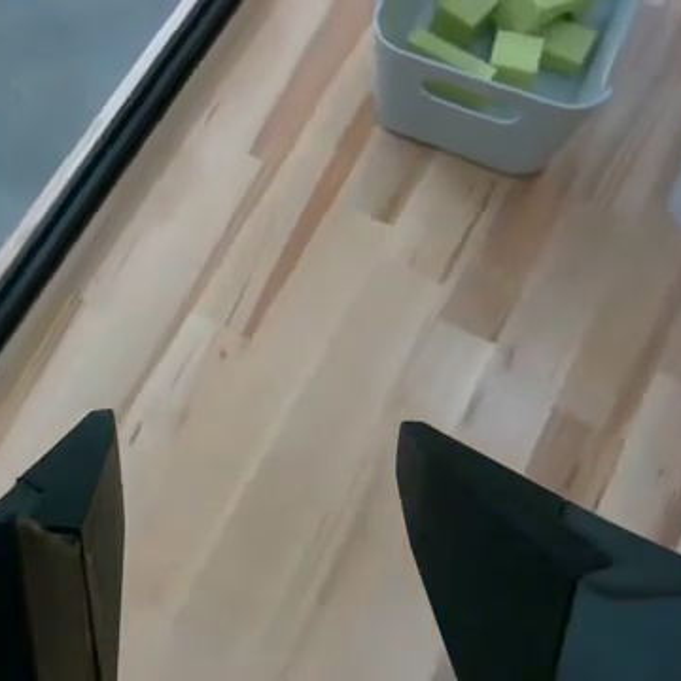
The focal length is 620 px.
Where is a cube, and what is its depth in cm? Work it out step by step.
Pixel: (517, 48)
Edges: (493, 55), (537, 64)
Span in the image = sqrt((537 - 493)**2 + (64 - 55)**2) = 45 px
True span ~ 2.9 cm
Depth = focal length * true span / span in the image = 620 * 2.9 / 45 = 40.0 cm
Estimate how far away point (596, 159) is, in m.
0.401
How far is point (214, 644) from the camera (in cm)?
33.5
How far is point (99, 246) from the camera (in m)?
0.413
